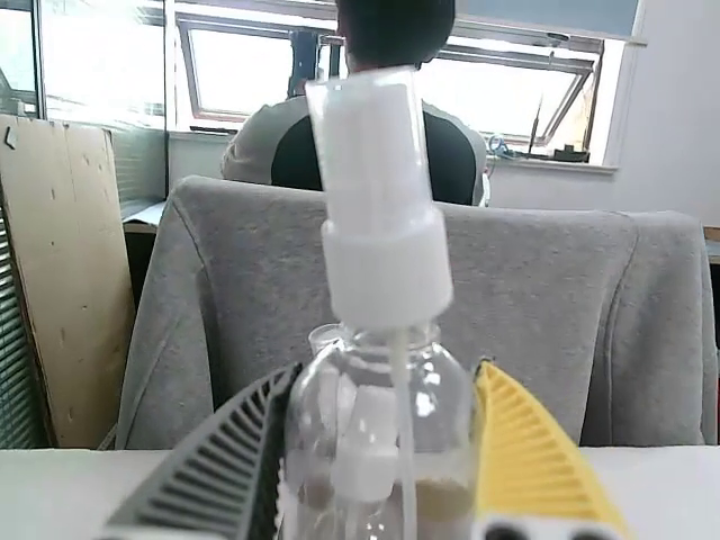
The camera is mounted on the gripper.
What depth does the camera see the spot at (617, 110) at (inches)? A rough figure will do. Depth: 92 in.
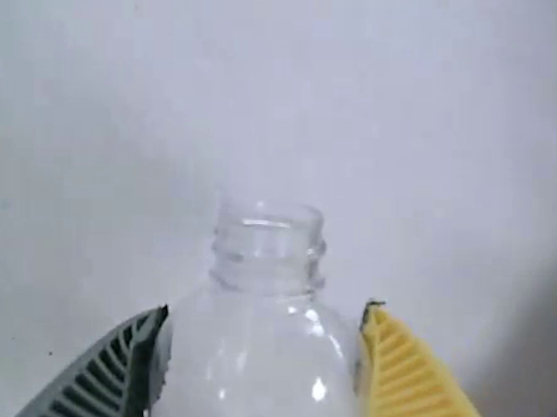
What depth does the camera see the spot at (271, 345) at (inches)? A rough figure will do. Depth: 4 in.
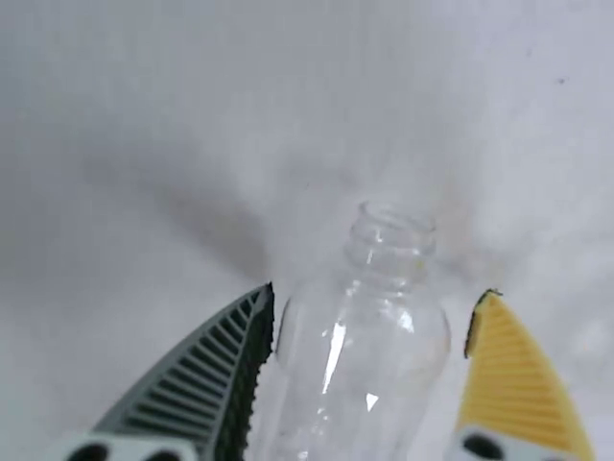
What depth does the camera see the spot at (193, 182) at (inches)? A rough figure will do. Depth: 5 in.
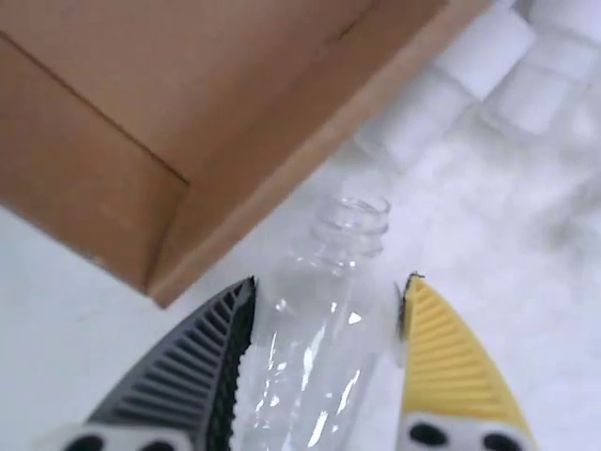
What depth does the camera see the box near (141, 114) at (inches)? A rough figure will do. Depth: 4 in.
